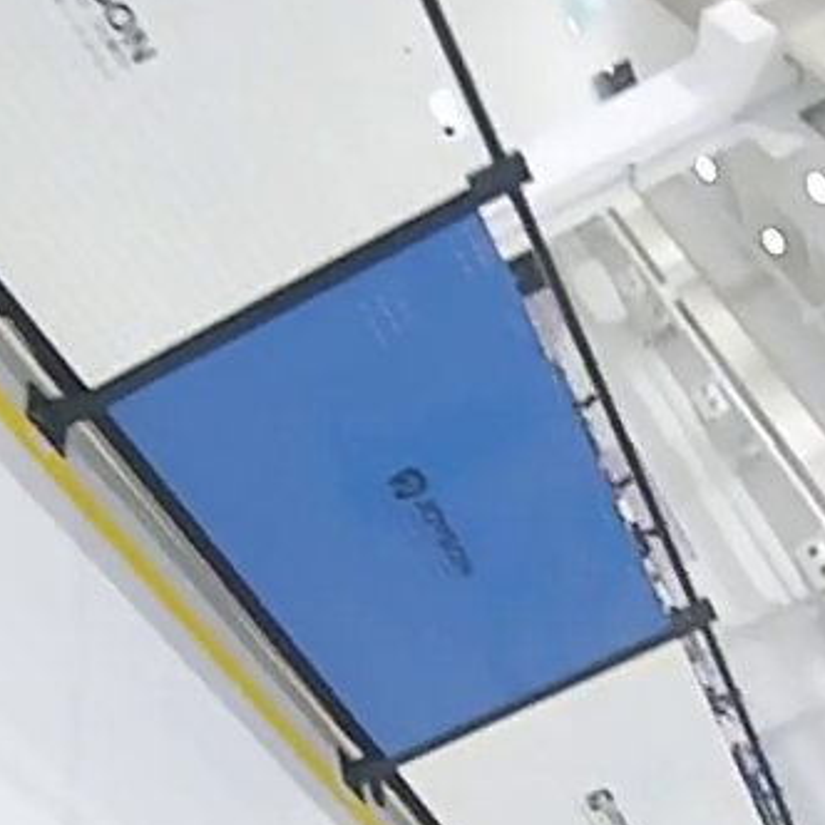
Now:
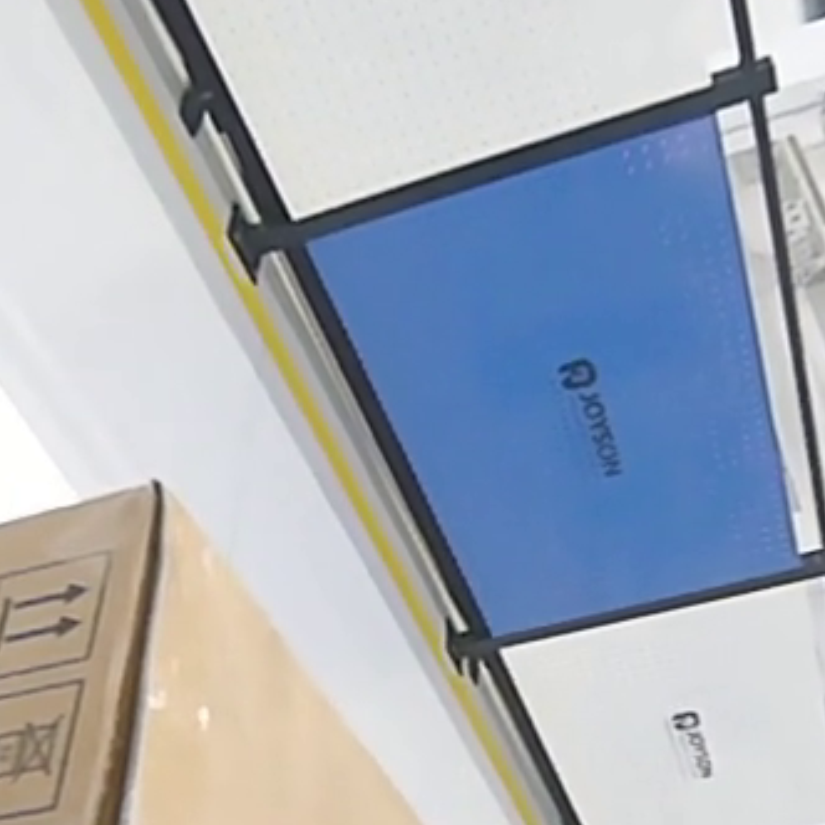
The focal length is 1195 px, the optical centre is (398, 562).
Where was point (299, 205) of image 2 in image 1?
[93, 373]
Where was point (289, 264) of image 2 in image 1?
[98, 431]
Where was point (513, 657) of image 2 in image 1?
[412, 773]
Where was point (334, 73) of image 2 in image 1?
[100, 240]
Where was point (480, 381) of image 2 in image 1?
[316, 508]
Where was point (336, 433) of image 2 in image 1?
[184, 587]
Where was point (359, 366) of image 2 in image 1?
[192, 516]
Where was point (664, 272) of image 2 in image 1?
[469, 369]
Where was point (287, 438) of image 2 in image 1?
[128, 603]
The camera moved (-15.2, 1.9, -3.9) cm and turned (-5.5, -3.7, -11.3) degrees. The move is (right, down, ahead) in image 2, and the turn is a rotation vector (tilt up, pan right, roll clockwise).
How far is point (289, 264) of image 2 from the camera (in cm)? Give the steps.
In image 1: (98, 431)
Lens distortion: small
Without the rotation = (98, 431) rotated by (5.5, 3.7, 11.3) degrees = (217, 267)
Parallax in x = 217 - 289 = -72 px
Pixels from centre = 217 - 398 = -181 px
Depth = (focal length × move right - pixels from centre × move ahead) / parallax = (1195 × (-15.2) - (-181) × (-3.9)) / (-72) = (-18164 - 705.9) / (-72) = -18869.9 / (-72) = 262.1 cm
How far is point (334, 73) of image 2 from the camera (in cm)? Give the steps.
In image 1: (100, 240)
Lens distortion: small
Without the rotation = (100, 240) rotated by (5.5, 3.7, 11.3) degrees = (253, 72)
Parallax in x = 253 - 334 = -81 px
Pixels from centre = 253 - 398 = -145 px
Depth = (focal length × move right - pixels from centre × move ahead) / parallax = (1195 × (-15.2) - (-145) × (-3.9)) / (-81) = (-18164 - 565.5) / (-81) = -18729.5 / (-81) = 231.2 cm
